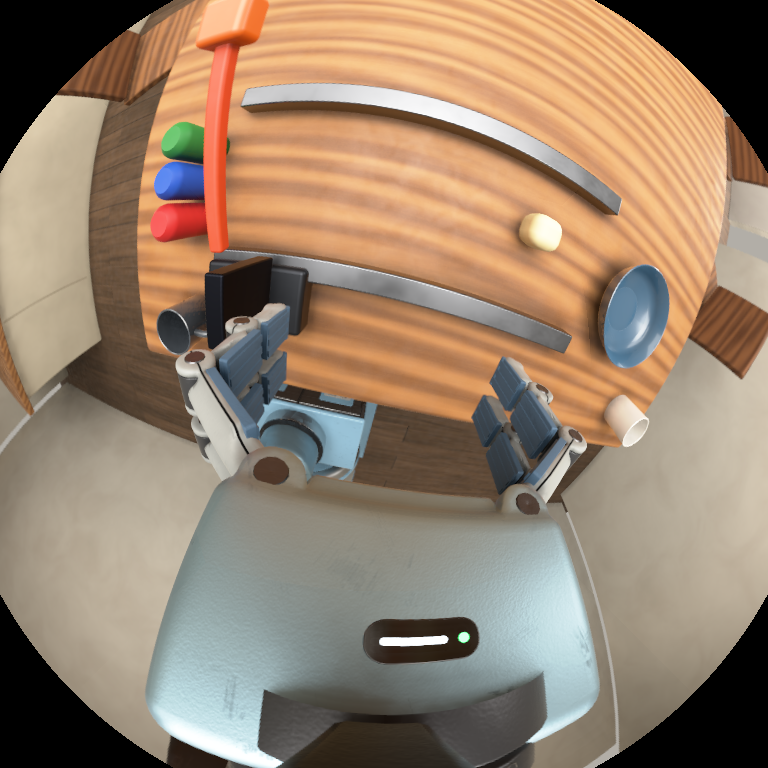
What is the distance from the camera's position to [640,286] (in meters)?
0.303

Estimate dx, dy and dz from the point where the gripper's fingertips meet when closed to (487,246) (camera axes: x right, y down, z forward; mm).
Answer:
(145, -187, 175)

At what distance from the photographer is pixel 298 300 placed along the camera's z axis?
33.1 cm

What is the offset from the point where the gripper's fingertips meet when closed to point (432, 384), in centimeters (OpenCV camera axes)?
(8.1, 1.1, 30.7)

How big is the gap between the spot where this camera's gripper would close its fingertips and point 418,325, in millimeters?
266

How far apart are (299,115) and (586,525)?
9.088 feet

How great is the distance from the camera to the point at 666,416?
1074mm

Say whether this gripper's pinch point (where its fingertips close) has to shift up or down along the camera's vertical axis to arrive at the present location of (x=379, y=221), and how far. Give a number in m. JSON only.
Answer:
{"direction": "up", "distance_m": 0.212}

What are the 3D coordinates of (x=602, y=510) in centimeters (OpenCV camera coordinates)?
(177.4, 102.7, 144.6)

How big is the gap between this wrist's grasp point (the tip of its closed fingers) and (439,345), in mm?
284

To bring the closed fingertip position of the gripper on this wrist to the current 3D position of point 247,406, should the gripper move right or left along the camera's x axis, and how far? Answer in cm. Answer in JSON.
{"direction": "left", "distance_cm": 6.3}

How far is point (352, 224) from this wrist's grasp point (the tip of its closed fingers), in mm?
273

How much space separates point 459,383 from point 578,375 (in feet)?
0.852

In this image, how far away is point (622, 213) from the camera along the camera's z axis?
250 millimetres

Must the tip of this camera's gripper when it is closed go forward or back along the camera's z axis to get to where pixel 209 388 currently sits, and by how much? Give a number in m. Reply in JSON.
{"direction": "back", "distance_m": 0.083}

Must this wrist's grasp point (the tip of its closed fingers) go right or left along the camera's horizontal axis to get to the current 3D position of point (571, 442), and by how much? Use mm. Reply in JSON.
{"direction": "right", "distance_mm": 70}

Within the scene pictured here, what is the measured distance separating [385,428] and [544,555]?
1.524 m

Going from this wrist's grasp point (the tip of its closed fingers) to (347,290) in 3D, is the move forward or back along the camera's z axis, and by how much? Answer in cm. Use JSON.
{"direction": "forward", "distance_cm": 22.2}

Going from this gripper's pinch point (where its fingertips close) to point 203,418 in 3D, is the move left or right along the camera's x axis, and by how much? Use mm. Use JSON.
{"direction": "left", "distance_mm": 56}

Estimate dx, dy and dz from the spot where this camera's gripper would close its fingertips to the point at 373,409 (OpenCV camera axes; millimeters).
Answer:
(-55, 134, 1127)
